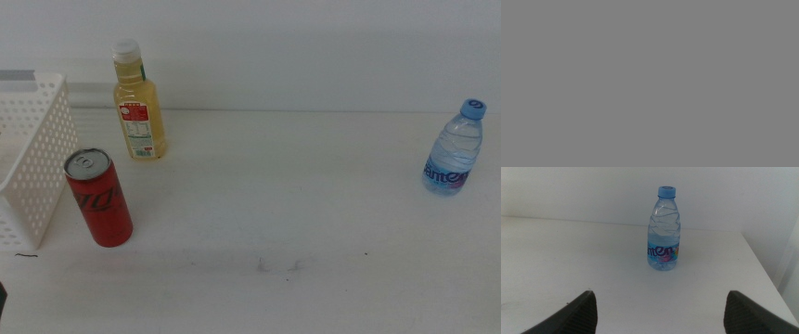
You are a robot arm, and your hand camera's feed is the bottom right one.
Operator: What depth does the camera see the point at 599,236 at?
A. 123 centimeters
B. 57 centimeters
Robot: B
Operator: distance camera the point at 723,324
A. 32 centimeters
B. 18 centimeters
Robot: A
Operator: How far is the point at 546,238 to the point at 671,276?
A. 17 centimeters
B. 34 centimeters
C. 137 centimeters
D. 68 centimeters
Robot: B
